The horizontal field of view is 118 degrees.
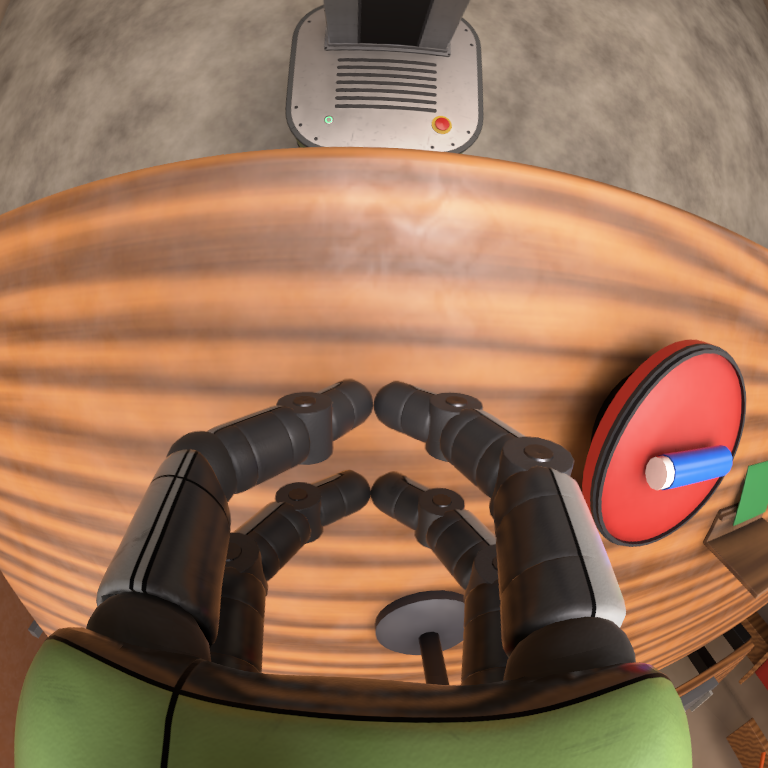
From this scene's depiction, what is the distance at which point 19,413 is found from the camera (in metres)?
0.240

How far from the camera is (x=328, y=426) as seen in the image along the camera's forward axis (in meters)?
0.103

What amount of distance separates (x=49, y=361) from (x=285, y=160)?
25.6cm

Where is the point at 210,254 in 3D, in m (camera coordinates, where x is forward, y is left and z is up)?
(0.218, 0.114, 0.085)

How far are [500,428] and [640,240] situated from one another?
0.253 meters

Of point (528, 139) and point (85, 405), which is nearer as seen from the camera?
point (85, 405)

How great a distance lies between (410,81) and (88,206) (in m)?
0.780

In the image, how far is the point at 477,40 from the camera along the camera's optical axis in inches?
24.41

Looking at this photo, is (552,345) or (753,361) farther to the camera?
(753,361)

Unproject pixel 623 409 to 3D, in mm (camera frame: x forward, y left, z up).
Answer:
(209, -156, -17)

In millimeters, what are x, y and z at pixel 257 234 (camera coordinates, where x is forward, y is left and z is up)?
(217, 81, 96)

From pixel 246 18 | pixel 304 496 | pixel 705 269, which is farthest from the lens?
pixel 246 18

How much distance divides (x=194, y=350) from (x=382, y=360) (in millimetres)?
132

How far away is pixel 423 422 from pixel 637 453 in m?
0.202

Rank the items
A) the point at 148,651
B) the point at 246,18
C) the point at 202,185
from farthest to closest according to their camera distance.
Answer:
the point at 246,18
the point at 202,185
the point at 148,651

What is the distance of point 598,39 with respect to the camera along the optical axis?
0.781 metres

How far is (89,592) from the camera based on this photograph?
1.046 ft

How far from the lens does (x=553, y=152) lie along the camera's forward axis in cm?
94.2

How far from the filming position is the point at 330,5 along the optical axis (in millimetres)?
448

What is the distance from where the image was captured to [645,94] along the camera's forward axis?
853 millimetres

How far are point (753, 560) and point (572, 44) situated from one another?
5.003ft

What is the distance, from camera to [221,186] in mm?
204

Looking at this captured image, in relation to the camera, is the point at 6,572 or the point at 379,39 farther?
the point at 379,39
